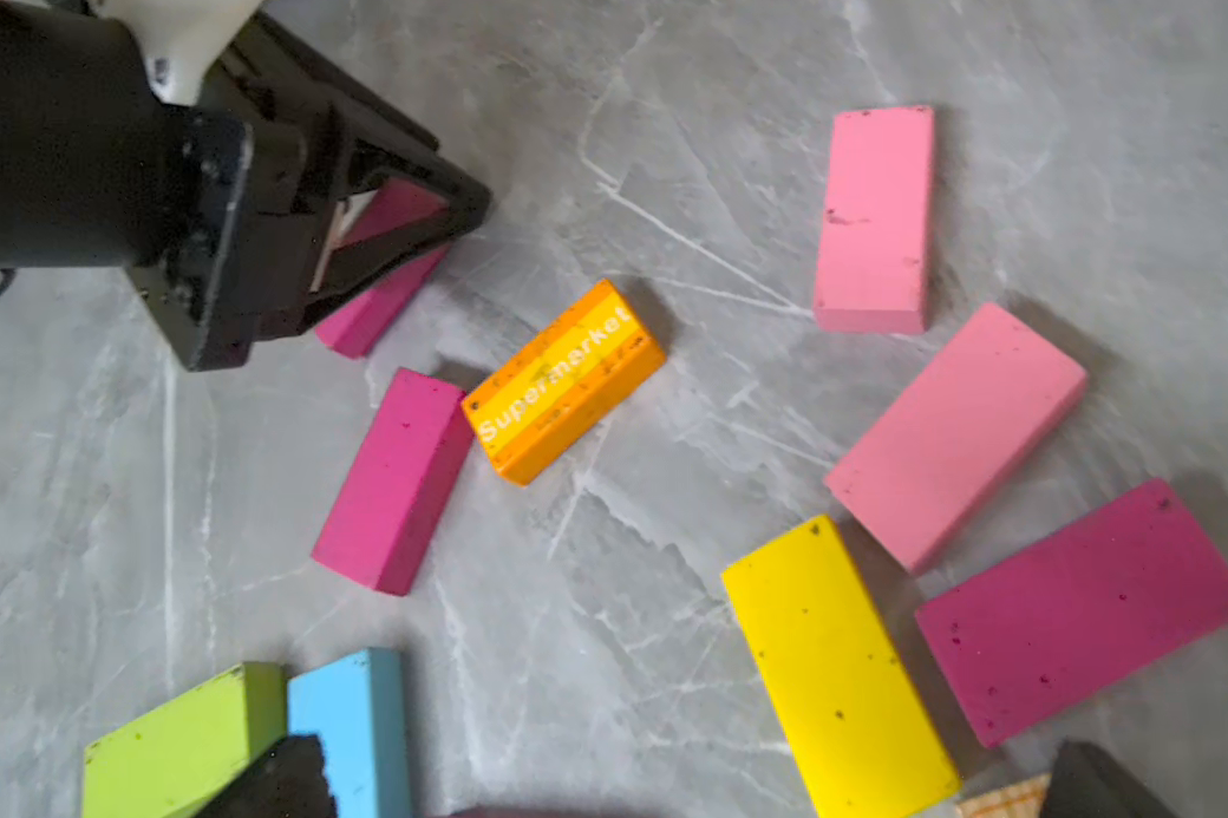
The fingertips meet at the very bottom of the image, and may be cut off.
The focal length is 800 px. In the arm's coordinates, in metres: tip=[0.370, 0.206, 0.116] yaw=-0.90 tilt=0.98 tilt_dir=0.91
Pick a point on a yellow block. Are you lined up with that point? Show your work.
Yellow block: pixel (837, 680)
Spot straight below the gripper: (830, 781)
Offset right in the image ≈ 0.003 m
Offset up in the image ≈ 0.018 m
Image right, in the arm's axes = (cos(yaw), sin(yaw)) = (cos(-0.90), sin(-0.90)) = (0.622, -0.783)
Image up, in the arm's axes = (-sin(yaw), cos(yaw)) = (0.783, 0.622)
Move = offset right × image right + offset up × image up = 0.003 × (0.622, -0.783) + 0.018 × (0.783, 0.622) = (0.016, 0.009) m
New position = tip + move = (0.370, 0.206) + (0.016, 0.009) = (0.386, 0.215) m
Distance to move = √(0.016² + 0.009²) = 0.018 m
Lined up (within 0.02 m)? 0.018 < 0.02, so yes
